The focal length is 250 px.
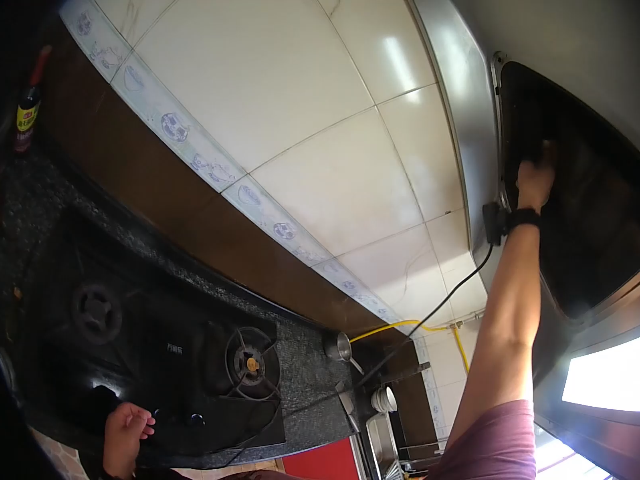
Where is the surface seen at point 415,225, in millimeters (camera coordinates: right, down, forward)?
(232, -37, 573)

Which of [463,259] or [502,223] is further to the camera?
[463,259]

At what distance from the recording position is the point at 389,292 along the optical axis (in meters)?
0.864

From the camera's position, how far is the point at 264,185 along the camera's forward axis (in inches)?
17.76

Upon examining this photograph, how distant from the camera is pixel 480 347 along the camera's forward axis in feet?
0.824

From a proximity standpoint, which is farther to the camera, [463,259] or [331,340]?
[331,340]

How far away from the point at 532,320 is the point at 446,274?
0.591 m

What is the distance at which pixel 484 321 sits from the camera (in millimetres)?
272

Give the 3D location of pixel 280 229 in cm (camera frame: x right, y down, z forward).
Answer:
(-9.1, -2.3, 55.5)

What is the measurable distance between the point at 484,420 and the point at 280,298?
83.6cm

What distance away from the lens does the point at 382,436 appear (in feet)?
4.221

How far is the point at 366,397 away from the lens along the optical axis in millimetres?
1247

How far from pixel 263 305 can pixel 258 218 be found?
0.473 metres

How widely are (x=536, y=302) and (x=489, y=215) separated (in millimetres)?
162

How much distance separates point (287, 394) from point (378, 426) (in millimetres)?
1082

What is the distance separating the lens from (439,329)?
1351 millimetres

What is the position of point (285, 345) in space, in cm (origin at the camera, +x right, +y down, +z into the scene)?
(-14.4, 40.3, 89.0)

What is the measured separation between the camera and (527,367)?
0.179 meters

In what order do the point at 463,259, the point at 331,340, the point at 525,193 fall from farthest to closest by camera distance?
the point at 331,340 > the point at 463,259 > the point at 525,193

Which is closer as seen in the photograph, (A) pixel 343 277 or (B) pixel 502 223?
(B) pixel 502 223

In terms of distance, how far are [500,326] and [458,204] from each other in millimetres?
355

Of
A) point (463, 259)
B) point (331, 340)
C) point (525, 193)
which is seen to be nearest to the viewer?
point (525, 193)

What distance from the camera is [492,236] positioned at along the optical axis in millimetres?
323
